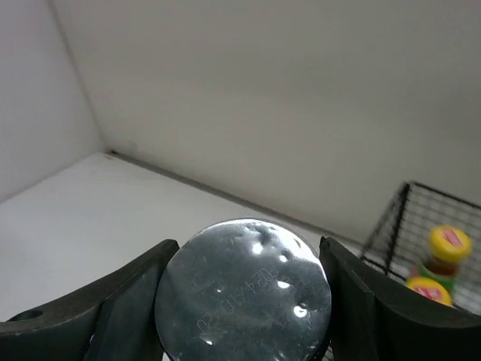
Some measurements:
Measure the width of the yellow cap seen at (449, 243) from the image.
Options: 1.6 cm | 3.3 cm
3.3 cm
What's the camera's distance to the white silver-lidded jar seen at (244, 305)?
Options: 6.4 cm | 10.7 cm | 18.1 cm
10.7 cm
